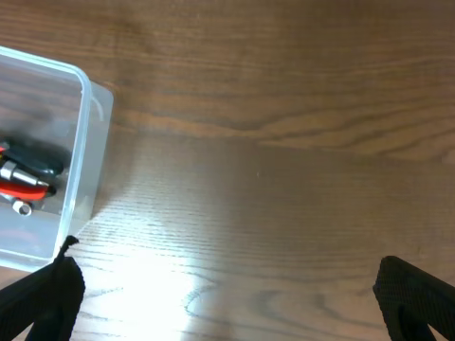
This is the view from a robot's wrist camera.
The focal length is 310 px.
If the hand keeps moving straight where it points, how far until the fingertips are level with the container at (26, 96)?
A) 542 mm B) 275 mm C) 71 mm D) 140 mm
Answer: B
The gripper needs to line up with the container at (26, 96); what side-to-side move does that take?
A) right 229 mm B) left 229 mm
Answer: B
